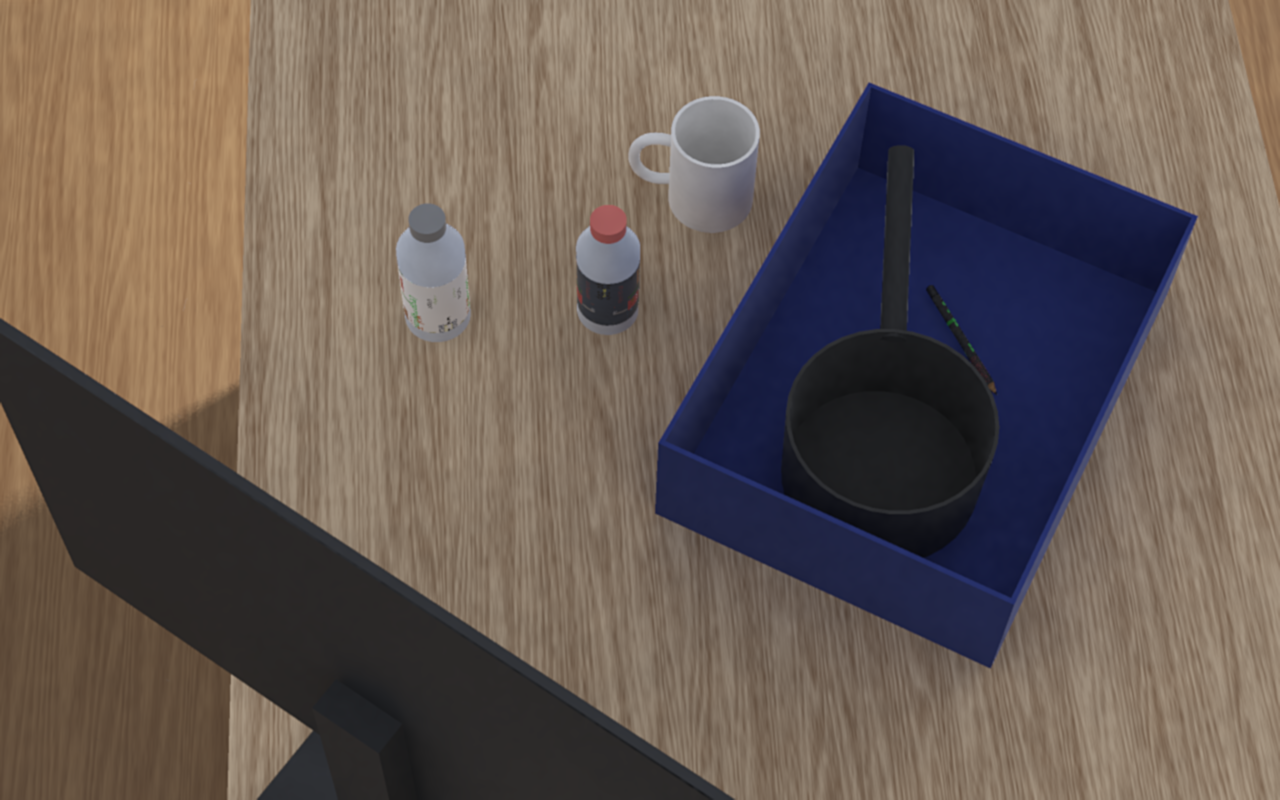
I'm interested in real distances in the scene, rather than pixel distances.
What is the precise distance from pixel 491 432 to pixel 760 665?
0.305 meters

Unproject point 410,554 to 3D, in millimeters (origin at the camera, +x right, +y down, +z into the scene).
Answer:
(-187, 126, 1862)

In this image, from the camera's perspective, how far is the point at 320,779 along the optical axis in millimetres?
1754

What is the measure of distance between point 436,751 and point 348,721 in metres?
0.061

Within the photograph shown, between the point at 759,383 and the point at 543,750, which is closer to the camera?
the point at 543,750

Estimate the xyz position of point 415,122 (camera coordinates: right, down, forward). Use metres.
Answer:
(-0.205, -0.253, 2.082)

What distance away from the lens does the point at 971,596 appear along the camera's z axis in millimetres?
1737

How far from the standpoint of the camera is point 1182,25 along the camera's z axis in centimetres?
215.2

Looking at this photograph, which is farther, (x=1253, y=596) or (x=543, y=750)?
(x=1253, y=596)

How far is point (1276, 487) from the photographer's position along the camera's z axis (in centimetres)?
190.6

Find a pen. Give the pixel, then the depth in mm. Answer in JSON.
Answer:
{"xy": [960, 336], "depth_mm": 1963}

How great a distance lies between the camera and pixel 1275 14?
3358mm

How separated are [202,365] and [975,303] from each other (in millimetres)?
1358

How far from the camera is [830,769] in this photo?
1.775 meters

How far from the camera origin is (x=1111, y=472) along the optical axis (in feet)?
6.268

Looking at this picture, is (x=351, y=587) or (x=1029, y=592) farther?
(x=1029, y=592)

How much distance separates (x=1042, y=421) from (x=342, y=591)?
0.776 metres

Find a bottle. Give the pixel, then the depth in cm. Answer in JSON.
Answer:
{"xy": [608, 272], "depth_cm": 188.8}

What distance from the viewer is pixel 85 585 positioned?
286.5 cm
